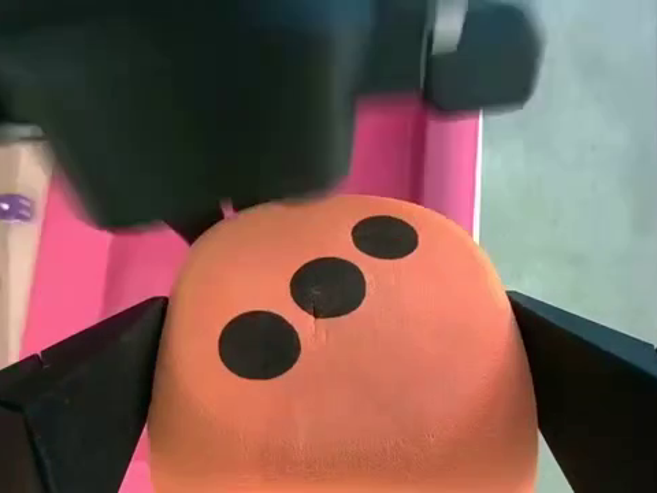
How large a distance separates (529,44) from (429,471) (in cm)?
10.6

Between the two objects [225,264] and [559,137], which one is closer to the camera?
[225,264]

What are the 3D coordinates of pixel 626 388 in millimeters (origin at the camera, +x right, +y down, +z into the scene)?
(47, 23, 73)

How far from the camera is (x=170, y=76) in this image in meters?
0.062

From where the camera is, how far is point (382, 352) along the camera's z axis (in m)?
0.091

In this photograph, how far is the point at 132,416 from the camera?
86 mm

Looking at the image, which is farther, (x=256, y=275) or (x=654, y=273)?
(x=654, y=273)

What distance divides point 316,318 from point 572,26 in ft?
4.928

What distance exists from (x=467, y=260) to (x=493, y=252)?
1123 mm

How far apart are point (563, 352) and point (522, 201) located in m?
1.203

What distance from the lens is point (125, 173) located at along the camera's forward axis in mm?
75

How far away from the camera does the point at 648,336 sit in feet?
4.104

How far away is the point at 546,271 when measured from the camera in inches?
46.94

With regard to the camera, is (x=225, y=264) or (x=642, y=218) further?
(x=642, y=218)

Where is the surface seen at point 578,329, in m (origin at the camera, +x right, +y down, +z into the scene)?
(0.047, 0.016, 0.086)

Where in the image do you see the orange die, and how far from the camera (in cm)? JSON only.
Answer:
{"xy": [337, 341], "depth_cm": 9.2}

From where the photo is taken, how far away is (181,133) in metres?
0.070

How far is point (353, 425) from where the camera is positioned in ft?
0.273
